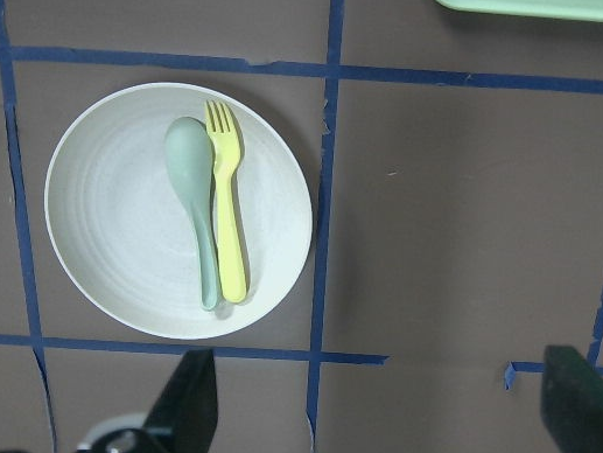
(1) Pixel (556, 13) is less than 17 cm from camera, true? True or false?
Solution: false
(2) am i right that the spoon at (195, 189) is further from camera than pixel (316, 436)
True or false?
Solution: false
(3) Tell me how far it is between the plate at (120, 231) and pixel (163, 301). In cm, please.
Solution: roughly 6.6 cm
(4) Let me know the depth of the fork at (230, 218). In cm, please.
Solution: It's 42.6 cm away.
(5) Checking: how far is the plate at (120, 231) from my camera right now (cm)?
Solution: The depth is 44.4 cm.
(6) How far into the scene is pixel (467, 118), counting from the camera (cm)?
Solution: It's roughly 40.0 cm from the lens.
